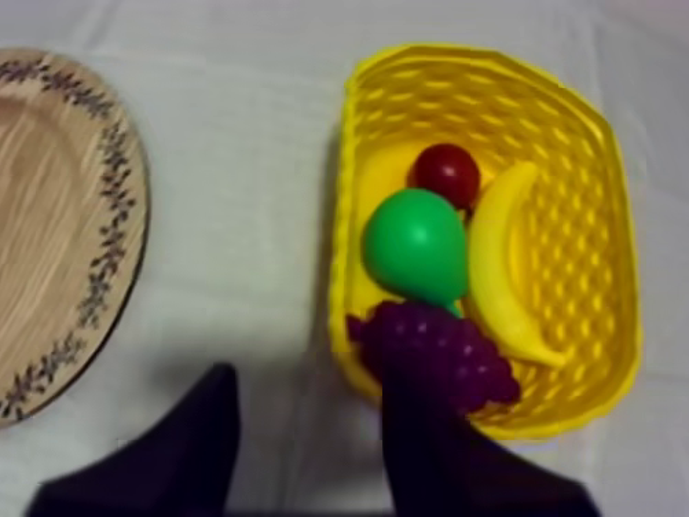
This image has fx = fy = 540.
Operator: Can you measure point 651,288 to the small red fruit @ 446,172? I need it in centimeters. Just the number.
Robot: 21.0
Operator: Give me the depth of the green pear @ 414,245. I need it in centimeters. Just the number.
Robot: 30.8
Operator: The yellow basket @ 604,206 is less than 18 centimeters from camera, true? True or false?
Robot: false
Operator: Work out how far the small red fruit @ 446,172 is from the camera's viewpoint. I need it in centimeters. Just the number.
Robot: 33.7
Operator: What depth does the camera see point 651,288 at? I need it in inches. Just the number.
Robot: 15.3
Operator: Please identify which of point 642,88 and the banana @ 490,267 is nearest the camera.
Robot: banana @ 490,267
